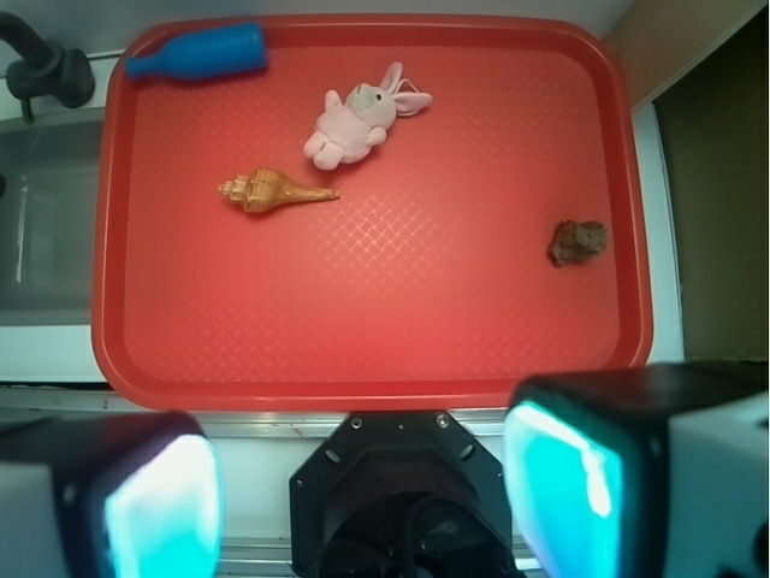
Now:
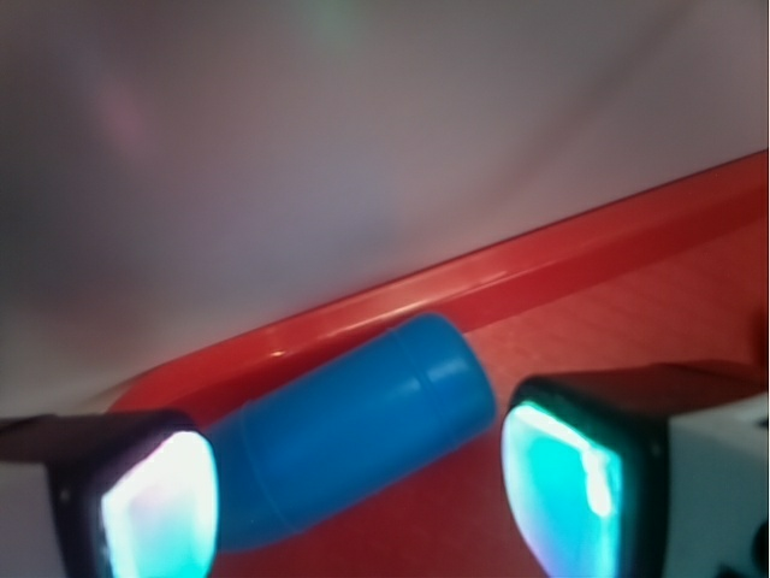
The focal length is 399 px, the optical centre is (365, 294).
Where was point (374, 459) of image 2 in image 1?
[227, 55]
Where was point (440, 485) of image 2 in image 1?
[252, 89]
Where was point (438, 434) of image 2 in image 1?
[248, 54]
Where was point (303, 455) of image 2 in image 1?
[208, 46]
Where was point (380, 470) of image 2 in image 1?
[228, 60]
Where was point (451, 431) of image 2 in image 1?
[252, 55]
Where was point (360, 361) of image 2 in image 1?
[234, 29]
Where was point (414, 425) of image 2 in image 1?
[241, 48]
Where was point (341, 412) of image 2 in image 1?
[222, 38]
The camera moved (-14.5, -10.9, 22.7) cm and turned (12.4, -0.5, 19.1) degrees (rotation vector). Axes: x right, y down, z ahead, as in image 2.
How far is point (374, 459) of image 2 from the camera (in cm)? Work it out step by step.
Match in image 1: (227, 55)
Lens distortion: too large to triangulate
Depth by eye ≈ 8.8 cm
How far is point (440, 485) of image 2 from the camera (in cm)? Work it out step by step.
Match in image 1: (252, 89)
Lens distortion: small
Corrected for the turn = (252, 89) rotated by (-12.4, 0.5, -19.1) degrees = (221, 230)
Parallax in y = 230 - 485 = -255 px
Pixels from centre = 230 - 294 = -64 px
Depth = (focal length × move down - pixels from centre × move ahead) / parallax = (399 × (-10.9) - (-64) × 22.7) / (-255) = (-4349.1 - (-1452.8)) / (-255) = -2896.3 / (-255) = 11.4 cm
